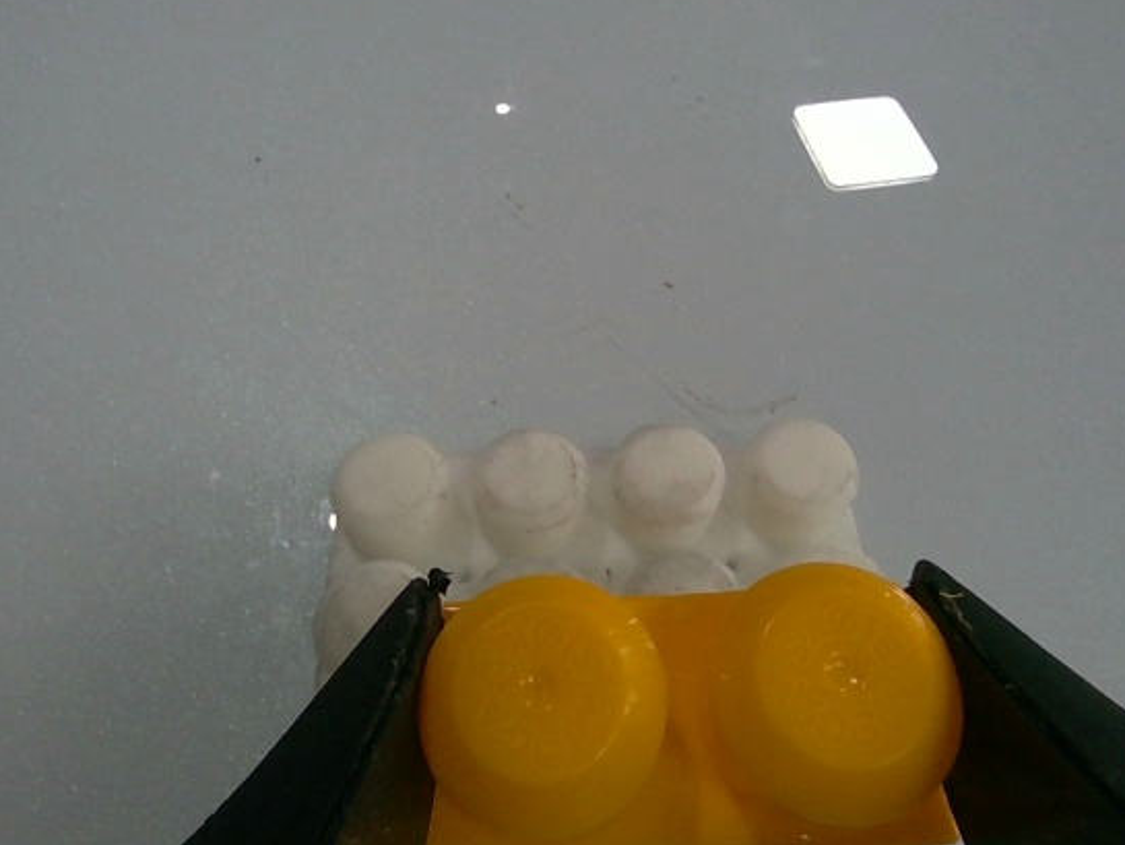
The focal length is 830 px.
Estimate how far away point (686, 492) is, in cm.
17.9
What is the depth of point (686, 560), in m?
0.170
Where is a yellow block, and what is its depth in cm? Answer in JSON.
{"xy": [779, 715], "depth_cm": 8.1}
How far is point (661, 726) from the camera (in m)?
0.084
